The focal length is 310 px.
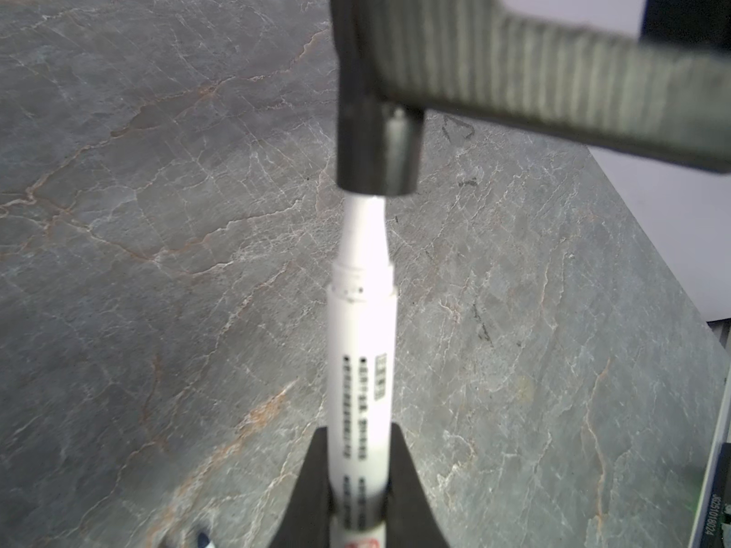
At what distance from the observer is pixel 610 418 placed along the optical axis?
0.956 ft

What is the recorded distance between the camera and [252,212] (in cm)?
20.3

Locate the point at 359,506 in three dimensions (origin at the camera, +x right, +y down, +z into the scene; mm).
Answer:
(-1, 44, 64)

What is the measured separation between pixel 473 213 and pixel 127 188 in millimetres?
273

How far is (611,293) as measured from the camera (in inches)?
14.04

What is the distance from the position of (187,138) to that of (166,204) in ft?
0.161

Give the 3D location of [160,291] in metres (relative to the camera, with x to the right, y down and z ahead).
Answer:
(-0.114, 0.009, 0.166)

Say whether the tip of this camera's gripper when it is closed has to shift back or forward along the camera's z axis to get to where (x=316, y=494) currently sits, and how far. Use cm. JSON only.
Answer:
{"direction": "back", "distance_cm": 3.4}

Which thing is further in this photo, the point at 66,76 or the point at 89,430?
the point at 66,76

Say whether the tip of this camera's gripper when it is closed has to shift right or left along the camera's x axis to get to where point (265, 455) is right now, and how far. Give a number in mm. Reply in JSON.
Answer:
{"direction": "left", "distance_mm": 49}

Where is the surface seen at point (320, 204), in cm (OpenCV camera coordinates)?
(-3.3, -4.9, 22.8)

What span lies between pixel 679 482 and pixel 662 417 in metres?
0.052

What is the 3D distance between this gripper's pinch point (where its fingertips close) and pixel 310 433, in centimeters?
9.4

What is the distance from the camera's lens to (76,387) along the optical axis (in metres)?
0.139

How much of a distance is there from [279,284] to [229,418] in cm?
7.6

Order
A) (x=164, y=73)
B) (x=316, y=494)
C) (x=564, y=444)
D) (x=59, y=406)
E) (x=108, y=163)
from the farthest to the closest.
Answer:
1. (x=564, y=444)
2. (x=164, y=73)
3. (x=108, y=163)
4. (x=59, y=406)
5. (x=316, y=494)

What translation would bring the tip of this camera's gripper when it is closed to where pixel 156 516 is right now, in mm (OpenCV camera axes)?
(-90, 54, 44)

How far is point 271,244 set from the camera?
0.662 feet

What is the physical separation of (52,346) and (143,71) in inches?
6.76

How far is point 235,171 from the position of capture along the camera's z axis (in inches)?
8.14

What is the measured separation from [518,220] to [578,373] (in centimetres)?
14.5

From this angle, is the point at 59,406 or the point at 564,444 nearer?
the point at 59,406

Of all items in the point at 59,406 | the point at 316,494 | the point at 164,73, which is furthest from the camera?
the point at 164,73

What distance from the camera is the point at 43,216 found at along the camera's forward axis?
0.152m

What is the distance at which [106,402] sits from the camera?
0.465 feet

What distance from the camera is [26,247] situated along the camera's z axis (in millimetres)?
145

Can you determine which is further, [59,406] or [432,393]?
[432,393]
